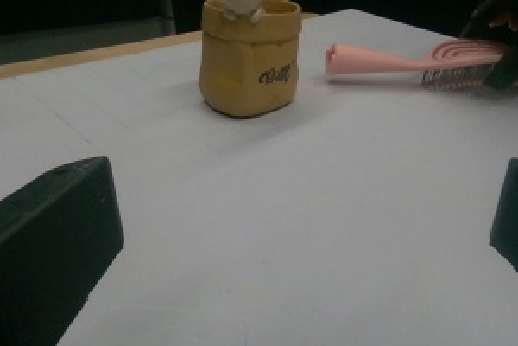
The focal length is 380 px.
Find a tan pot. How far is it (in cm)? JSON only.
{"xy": [249, 71], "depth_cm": 28.2}
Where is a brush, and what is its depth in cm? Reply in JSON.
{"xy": [460, 63], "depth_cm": 36.8}
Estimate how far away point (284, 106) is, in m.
0.329
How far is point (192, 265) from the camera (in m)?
0.180
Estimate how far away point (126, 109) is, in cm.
30.5
